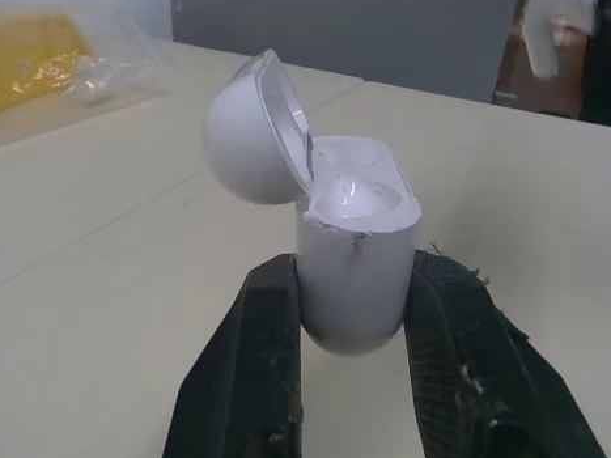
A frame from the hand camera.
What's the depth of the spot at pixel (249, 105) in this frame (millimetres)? 78mm
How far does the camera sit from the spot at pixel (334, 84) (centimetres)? 61.3cm
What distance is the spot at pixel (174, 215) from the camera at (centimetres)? 31.9cm
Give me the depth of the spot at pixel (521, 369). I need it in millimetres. 64mm
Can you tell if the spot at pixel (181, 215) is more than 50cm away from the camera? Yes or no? No
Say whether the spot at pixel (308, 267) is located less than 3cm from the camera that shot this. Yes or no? No
